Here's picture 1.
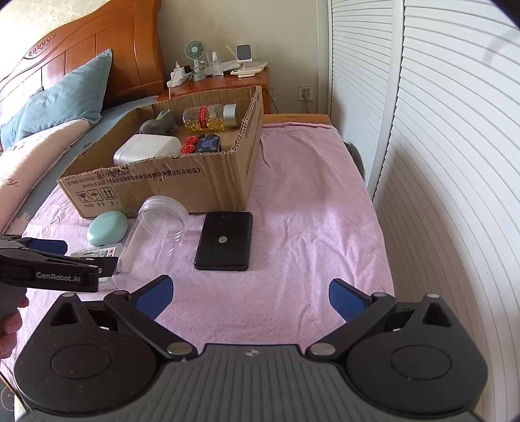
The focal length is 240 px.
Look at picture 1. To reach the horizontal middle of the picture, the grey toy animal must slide right.
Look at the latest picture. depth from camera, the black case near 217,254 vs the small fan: closer
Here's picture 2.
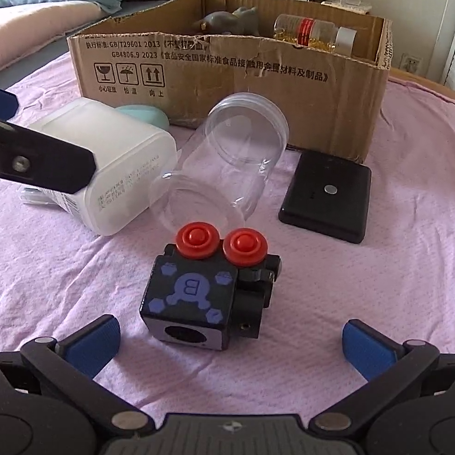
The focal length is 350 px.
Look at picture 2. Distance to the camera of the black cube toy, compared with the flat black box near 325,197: closer.
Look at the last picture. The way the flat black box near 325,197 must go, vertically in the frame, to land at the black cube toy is down.
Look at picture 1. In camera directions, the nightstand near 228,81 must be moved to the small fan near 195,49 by 160 mm to the left, 207 mm up and 6 mm back.
